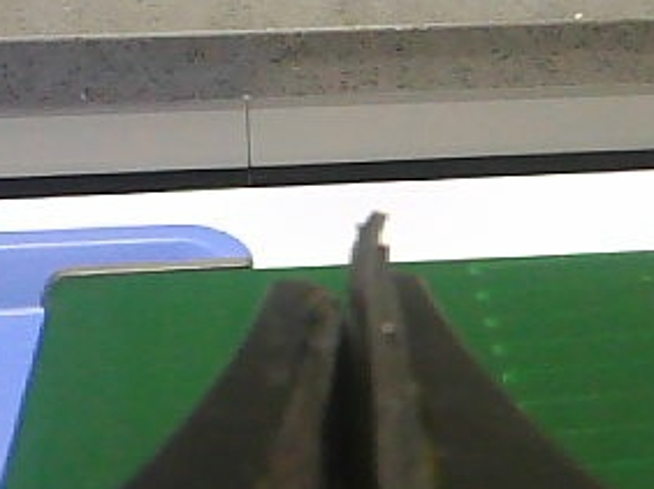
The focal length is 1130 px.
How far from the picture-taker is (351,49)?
586mm

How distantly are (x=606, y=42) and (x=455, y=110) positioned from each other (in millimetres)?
87

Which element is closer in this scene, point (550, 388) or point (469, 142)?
point (550, 388)

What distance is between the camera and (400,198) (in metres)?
0.617

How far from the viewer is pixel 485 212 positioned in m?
0.605

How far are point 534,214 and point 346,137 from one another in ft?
0.358

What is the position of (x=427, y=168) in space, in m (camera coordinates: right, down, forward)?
(0.057, -0.043, 0.636)

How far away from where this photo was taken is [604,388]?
38.9 cm

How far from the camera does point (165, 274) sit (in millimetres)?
443

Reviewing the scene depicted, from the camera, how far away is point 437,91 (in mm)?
604

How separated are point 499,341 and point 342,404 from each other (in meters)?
0.307

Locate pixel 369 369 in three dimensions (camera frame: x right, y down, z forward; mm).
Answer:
(4, 11, 99)

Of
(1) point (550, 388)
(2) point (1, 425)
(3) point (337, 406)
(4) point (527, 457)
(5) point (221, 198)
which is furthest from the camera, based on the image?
(5) point (221, 198)

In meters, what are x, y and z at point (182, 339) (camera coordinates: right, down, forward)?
(-0.052, 0.033, 0.415)

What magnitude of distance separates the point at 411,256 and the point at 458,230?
0.034 m

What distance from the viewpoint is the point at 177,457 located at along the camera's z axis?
8.5 cm

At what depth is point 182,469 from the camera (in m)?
0.084

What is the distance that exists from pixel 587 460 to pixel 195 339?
0.141m

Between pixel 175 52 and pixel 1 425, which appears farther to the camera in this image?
pixel 175 52

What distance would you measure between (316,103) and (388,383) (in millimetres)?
519

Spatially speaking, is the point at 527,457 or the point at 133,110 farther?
the point at 133,110

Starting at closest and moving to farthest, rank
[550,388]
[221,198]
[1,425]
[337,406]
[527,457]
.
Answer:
1. [527,457]
2. [337,406]
3. [550,388]
4. [1,425]
5. [221,198]

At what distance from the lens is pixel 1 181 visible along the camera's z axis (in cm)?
62.6
